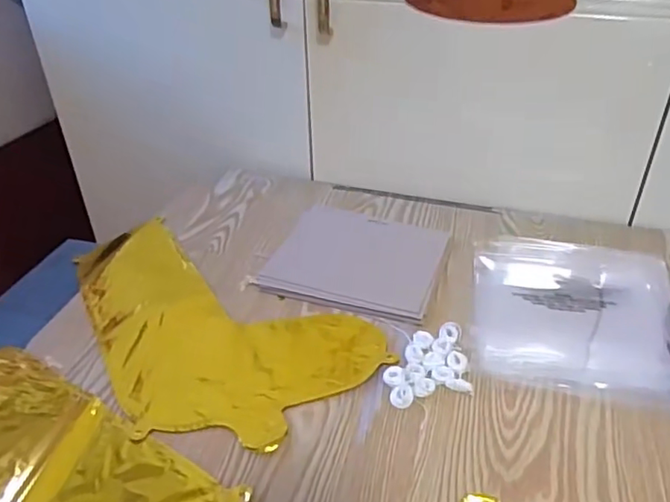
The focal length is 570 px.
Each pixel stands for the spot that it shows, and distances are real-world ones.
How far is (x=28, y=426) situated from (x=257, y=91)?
1.04 metres

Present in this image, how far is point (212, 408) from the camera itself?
0.52m

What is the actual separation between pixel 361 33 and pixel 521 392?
0.49 m

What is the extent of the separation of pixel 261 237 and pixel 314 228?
7.1cm

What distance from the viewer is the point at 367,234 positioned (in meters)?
0.73

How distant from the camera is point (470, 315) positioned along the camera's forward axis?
614mm

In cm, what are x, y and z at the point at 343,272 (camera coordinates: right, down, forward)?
(1.1, 2.5, 68.5)

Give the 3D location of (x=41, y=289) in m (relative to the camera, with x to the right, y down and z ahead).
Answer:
(-0.360, 0.047, 0.726)

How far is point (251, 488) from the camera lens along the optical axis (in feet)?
1.49

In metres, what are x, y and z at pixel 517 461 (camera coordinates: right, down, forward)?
(0.154, 0.177, 0.473)

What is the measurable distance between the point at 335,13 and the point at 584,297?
1.539 feet

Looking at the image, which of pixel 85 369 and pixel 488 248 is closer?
pixel 85 369

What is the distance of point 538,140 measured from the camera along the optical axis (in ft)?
2.57

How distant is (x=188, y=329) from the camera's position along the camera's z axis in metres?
0.62

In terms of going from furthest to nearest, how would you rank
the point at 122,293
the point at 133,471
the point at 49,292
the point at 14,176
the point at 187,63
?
the point at 187,63 → the point at 14,176 → the point at 49,292 → the point at 122,293 → the point at 133,471

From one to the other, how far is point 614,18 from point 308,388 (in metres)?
0.56

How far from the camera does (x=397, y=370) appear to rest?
543 mm

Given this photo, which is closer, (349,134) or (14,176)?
(349,134)

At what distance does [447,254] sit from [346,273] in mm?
136

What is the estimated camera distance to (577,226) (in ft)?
2.57

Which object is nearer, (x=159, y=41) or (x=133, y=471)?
(x=133, y=471)

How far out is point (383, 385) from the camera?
21.25 inches

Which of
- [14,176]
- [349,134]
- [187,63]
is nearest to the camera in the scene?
[349,134]
